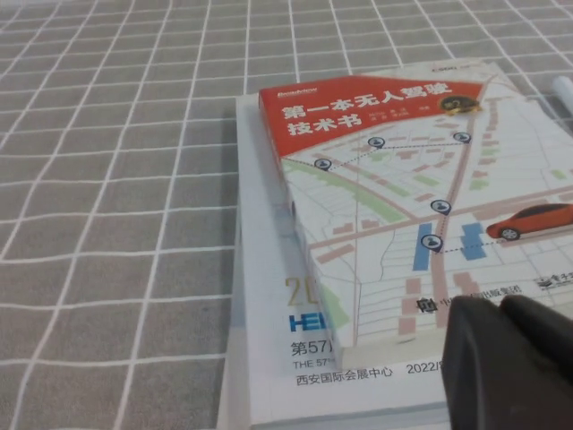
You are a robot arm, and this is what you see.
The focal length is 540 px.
map book (x, y): (403, 197)
measured depth of the spot at (72, 376): 265 millimeters
the spot at (554, 299) distance from viewpoint: 237 millimeters
